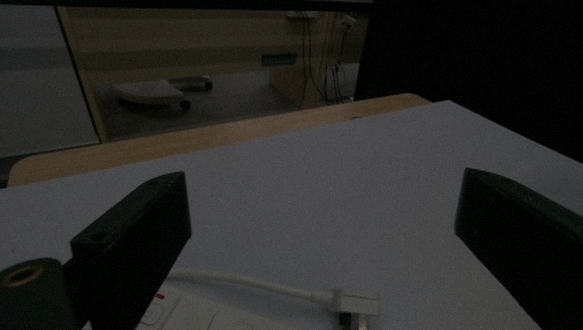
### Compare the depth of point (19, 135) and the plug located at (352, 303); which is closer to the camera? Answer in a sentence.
When point (19, 135) and the plug located at (352, 303) are compared by distance to the camera, the closer is the plug located at (352, 303).

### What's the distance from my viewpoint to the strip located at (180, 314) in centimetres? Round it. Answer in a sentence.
The distance from the camera to the strip located at (180, 314) is 21 cm.

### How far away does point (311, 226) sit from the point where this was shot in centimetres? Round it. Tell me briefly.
Point (311, 226) is at a depth of 33 cm.

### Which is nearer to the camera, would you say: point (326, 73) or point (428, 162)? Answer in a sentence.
Point (326, 73) and point (428, 162) differ in depth, and the closer of them is point (428, 162).

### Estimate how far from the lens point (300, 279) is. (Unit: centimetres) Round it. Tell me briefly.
Point (300, 279) has a depth from the camera of 27 cm.

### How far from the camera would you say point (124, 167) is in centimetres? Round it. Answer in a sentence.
From where the picture was taken, point (124, 167) is about 38 cm away.

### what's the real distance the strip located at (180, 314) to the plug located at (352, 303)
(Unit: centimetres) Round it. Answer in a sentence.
The plug located at (352, 303) lies at a distance from the strip located at (180, 314) of about 13 cm.

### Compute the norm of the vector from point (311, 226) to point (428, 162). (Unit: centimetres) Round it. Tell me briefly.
Point (311, 226) and point (428, 162) are 24 cm apart.

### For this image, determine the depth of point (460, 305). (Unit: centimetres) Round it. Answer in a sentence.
From where the picture was taken, point (460, 305) is about 27 cm away.

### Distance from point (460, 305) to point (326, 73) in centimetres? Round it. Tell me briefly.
Between point (326, 73) and point (460, 305), the distance is 160 cm.

